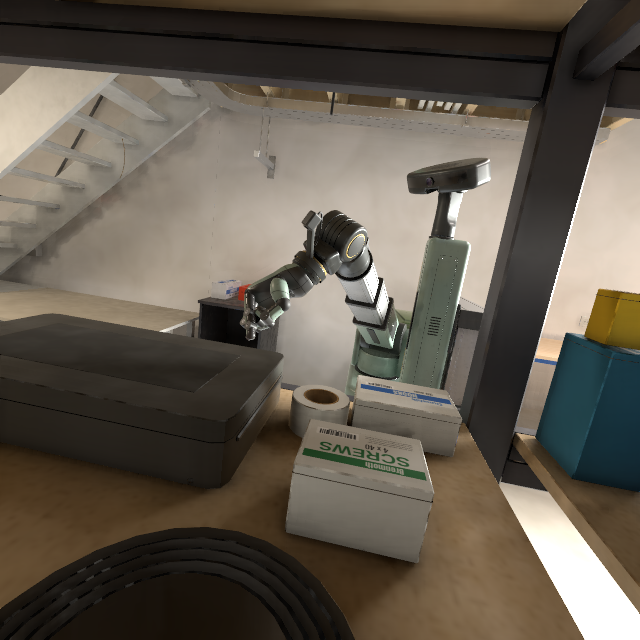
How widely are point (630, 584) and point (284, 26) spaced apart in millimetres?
652

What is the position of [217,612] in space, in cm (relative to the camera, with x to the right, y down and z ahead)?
(-5.3, 15.1, 17.8)

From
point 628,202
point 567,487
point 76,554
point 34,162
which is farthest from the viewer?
point 34,162

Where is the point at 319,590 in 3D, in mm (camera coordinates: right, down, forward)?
(0, 138, 176)

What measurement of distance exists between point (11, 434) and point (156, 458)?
5.56 inches

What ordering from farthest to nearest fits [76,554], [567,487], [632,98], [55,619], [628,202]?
[628,202] → [632,98] → [567,487] → [76,554] → [55,619]

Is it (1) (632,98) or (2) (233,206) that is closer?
(1) (632,98)

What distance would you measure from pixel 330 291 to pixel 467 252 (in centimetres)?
214.0

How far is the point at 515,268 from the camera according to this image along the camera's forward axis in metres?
0.434

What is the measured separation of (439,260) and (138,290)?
3133 millimetres

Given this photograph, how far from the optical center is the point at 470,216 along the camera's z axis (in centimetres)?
275.6

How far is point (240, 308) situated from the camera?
256.3 centimetres

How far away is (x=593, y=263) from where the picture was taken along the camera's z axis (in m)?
2.694

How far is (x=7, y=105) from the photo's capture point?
2.063m

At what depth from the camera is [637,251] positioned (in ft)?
8.650

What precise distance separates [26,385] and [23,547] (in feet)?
0.441

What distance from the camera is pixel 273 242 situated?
3.019m

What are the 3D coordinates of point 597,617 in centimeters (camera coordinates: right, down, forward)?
(125.7, 134.8, 156.3)

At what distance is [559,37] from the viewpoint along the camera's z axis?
0.391m

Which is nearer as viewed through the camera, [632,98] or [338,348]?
[632,98]

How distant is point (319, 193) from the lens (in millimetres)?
2887

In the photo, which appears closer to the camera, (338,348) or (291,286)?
(291,286)

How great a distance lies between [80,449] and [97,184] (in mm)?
3348
